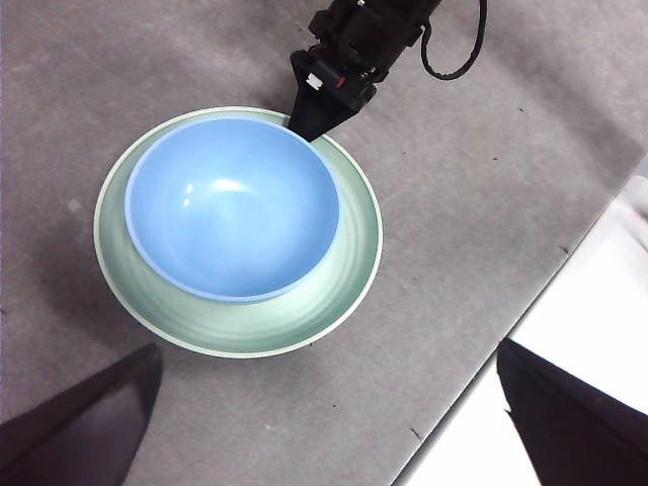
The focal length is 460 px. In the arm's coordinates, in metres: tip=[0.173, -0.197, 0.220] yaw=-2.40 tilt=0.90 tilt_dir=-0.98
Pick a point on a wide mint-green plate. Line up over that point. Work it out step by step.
Wide mint-green plate: at (279, 324)
Spot straight below the gripper: (275, 446)
Gap right in the image ≈ -0.004 m
Gap up in the image ≈ 0.071 m
Image right, in the arm's axes = (cos(yaw), sin(yaw)) = (cos(-2.40), sin(-2.40)) = (-0.737, -0.675)
Image up, in the arm's axes = (-sin(yaw), cos(yaw)) = (0.675, -0.737)
Move = gap right · image right + gap up · image up = -0.004 · (-0.737, -0.675) + 0.071 · (0.675, -0.737) = (0.051, -0.050) m
Target = tip + move = (0.173, -0.197) + (0.051, -0.050) = (0.224, -0.247) m
Length of the move = √(0.051² + (-0.050)²) = 0.071 m
Lined up before moving (within 0.02 m)? 0.071 ≥ 0.02, so no
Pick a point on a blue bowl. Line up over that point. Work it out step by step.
Blue bowl: at (233, 205)
Spot straight below the gripper: (275, 446)
Gap right in the image ≈ -0.044 m
Gap up in the image ≈ 0.165 m
Image right, in the arm's axes = (cos(yaw), sin(yaw)) = (cos(-2.40), sin(-2.40)) = (-0.737, -0.675)
Image up, in the arm's axes = (-sin(yaw), cos(yaw)) = (0.675, -0.737)
Move = gap right · image right + gap up · image up = -0.044 · (-0.737, -0.675) + 0.165 · (0.675, -0.737) = (0.144, -0.092) m
Target = tip + move = (0.173, -0.197) + (0.144, -0.092) = (0.317, -0.289) m
Length of the move = √(0.144² + (-0.092)²) = 0.171 m
Lined up before moving (within 0.02 m)? 0.171 ≥ 0.02, so no
